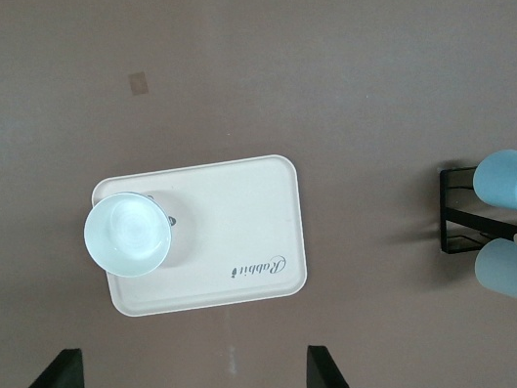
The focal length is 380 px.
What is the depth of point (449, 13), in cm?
53.6
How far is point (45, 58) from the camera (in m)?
0.537
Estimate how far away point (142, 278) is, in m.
0.592
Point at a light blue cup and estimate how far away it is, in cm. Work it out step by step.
Location: (502, 177)
Edge pixels: (501, 150), (501, 207)
Span in pixels = 207 − 150 = 57 px
True span ≈ 7.2 cm
Distance from the camera = focal length × true span / span in pixels = 380 × 7.2 / 57 = 48.0 cm
